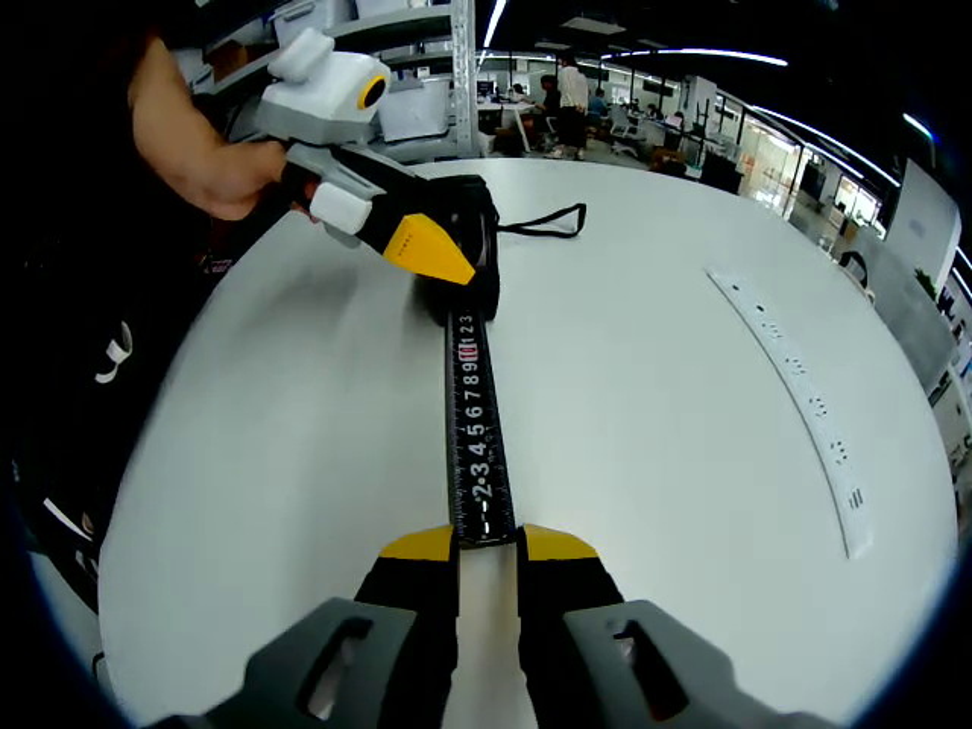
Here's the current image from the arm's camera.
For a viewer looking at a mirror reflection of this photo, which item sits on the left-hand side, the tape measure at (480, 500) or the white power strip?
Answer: the white power strip
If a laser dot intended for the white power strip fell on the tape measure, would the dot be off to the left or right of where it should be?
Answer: left
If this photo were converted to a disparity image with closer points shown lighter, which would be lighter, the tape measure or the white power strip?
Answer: the tape measure
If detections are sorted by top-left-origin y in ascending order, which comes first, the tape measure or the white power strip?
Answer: the white power strip
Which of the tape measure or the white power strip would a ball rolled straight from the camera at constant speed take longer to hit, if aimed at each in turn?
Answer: the white power strip
